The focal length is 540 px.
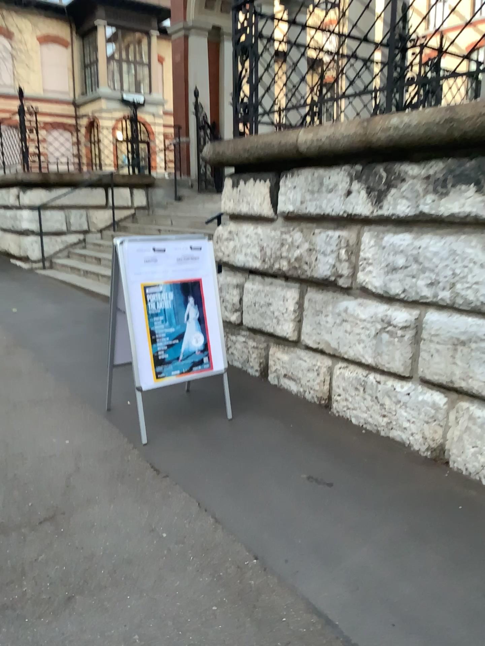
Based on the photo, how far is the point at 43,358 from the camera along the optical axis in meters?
4.41

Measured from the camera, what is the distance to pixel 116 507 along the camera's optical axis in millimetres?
2500

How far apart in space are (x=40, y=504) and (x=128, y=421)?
948 mm

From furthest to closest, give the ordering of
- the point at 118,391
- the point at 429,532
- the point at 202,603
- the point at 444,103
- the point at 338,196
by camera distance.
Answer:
the point at 118,391 > the point at 338,196 > the point at 444,103 > the point at 429,532 > the point at 202,603

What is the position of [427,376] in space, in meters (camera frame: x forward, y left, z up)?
(3.01, -1.04, -0.34)

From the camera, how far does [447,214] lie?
9.26ft

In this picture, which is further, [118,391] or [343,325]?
[118,391]

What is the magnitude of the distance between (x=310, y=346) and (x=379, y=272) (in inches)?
30.4

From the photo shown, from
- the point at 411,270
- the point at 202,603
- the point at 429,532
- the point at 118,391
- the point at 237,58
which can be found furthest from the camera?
the point at 237,58

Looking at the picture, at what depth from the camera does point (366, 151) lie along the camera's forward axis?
3213mm

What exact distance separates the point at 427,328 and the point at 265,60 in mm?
2360

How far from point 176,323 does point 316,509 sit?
1.36 m

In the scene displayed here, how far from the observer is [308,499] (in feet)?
8.50

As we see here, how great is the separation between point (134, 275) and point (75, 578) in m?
1.64

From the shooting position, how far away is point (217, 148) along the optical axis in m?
4.16

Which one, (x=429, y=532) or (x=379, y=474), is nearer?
(x=429, y=532)

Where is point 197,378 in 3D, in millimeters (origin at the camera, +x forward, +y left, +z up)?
(3582, 296, -417)

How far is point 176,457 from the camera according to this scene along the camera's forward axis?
9.73 ft

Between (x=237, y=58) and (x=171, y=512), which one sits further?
(x=237, y=58)

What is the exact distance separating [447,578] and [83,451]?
1.94 metres

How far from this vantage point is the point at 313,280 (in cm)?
369

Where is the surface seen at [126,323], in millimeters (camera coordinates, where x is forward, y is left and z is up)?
(3146, 673, -42)

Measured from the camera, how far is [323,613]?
1881 mm
